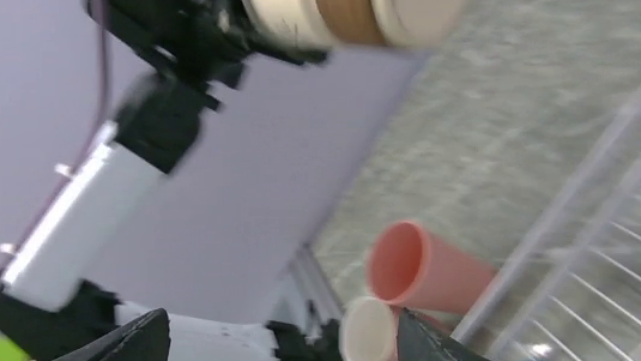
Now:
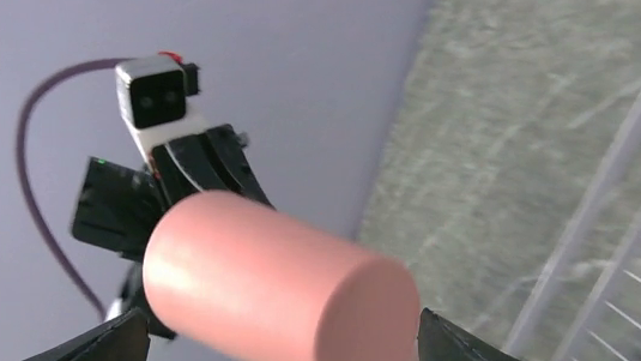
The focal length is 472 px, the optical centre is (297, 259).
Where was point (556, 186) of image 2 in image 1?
[546, 182]
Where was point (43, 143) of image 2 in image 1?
[57, 28]
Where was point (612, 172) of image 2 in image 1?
[600, 174]
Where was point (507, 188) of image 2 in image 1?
[499, 181]
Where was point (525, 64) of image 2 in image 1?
[536, 78]
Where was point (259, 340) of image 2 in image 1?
moved
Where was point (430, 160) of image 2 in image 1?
[426, 150]
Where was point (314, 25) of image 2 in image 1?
hidden
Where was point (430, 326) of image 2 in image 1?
on the gripper
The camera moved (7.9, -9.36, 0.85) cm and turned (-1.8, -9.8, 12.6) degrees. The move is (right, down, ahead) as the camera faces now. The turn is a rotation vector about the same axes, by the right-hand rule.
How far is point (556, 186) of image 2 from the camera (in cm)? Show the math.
Same point in image 1: (546, 182)
Lens distortion: small
With the camera's turn undone = (546, 182) rotated by (1.8, 9.8, -12.6) degrees = (634, 89)
Shift in y = 89 - 186 = -97 px
Pixels from centre = 89 - 259 = -170 px
Depth = (focal length * move down - pixels from centre * move ahead) / shift = (472 * (-9.36) - (-170) * 0.85) / (-97) = (-4417.92 - (-144.5)) / (-97) = -4273.42 / (-97) = 44.1 cm
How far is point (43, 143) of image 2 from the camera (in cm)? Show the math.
Same point in image 1: (57, 28)
Lens distortion: small
With the camera's turn undone = (57, 28) rotated by (1.8, 9.8, -12.6) degrees = (106, 74)
Shift in y = 74 - 143 = -69 px
Pixels from centre = 74 - 259 = -185 px
Depth = (focal length * move down - pixels from centre * move ahead) / shift = (472 * (-9.36) - (-185) * 0.85) / (-69) = (-4417.92 - (-157.25)) / (-69) = -4260.67 / (-69) = 61.7 cm
